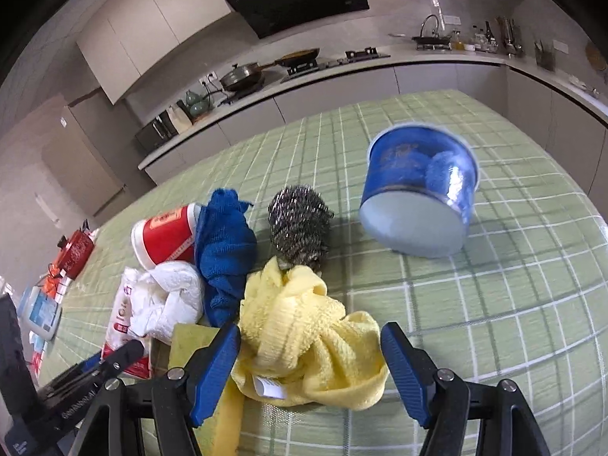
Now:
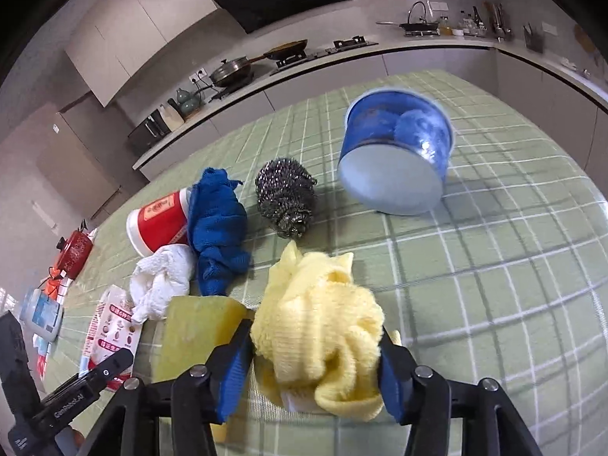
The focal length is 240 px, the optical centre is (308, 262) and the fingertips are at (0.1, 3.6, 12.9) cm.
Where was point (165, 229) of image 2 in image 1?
[170, 243]
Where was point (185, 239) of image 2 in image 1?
[191, 259]
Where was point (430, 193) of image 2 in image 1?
[453, 239]
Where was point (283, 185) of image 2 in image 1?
[300, 220]
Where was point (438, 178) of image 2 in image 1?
[463, 227]
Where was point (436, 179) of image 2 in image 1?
[460, 228]
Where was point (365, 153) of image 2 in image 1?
[392, 197]
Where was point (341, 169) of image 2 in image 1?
[363, 208]
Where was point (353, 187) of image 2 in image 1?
[372, 226]
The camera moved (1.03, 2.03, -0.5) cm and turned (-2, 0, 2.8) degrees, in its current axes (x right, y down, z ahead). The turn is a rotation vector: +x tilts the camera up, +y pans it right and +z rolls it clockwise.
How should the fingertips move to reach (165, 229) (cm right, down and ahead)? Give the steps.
Same point in image 1: (170, 243)
Lens distortion: too large to triangulate
Estimated depth: about 21.1 cm
Right of the camera: about -14.6 cm
Down from the camera: about -3.4 cm
From the fingertips = (right, down, depth) - fingertips = (-14.6, -3.4, 21.1) - (0.1, 3.6, 12.9) = (-14.7, -7.0, 8.2) cm
Is that point where the fingertips would close? no
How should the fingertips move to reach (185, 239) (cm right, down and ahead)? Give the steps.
Same point in image 1: (191, 259)
Lens distortion: too large to triangulate
Estimated depth: about 22.0 cm
Right of the camera: about -12.5 cm
Down from the camera: about -2.3 cm
From the fingertips = (right, down, depth) - fingertips = (-12.5, -2.3, 22.0) - (0.1, 3.6, 12.9) = (-12.6, -5.9, 9.1) cm
Is that point where the fingertips would close? no
